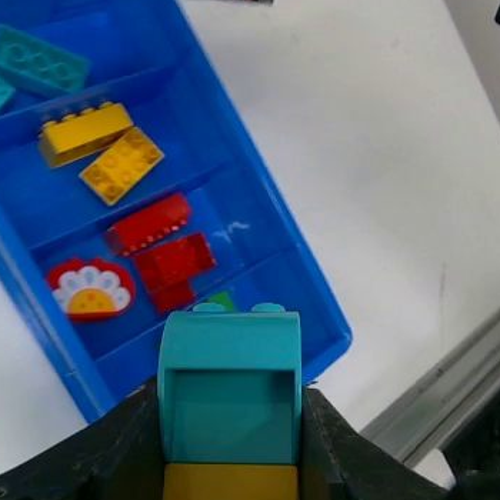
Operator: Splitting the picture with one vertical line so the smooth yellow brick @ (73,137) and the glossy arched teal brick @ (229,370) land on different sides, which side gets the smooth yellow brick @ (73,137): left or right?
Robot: left
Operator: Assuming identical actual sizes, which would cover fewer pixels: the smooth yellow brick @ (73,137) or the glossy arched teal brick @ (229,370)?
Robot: the smooth yellow brick
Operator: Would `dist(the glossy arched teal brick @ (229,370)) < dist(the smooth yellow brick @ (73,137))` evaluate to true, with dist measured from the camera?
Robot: yes
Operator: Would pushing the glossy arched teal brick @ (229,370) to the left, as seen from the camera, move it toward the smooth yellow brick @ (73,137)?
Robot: yes
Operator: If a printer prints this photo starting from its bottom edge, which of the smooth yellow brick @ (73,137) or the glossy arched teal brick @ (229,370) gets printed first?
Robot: the glossy arched teal brick
